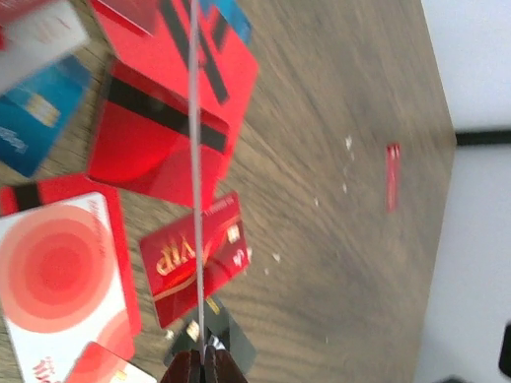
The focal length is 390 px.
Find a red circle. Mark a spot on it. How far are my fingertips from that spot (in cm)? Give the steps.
Where the fingertips would meet: at (202, 372), depth ≈ 9.5 cm
Red circle: at (54, 263), depth ≈ 16.1 cm
Forward = object depth − fingertip depth = 16.1 − 9.5 = 6.6 cm
Right of the fingertips ≈ -6.1 cm
Down from the fingertips ≈ -2.2 cm
Distance = √(forward² + right² + down²) = √(6.6² + (-6.1)² + (-2.2)²) = 9.3 cm
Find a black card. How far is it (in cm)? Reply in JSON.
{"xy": [226, 336], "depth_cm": 25.8}
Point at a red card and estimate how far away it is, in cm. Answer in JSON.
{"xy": [167, 248], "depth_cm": 21.0}
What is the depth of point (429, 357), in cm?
73.4
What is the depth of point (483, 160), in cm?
79.9
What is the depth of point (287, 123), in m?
0.291
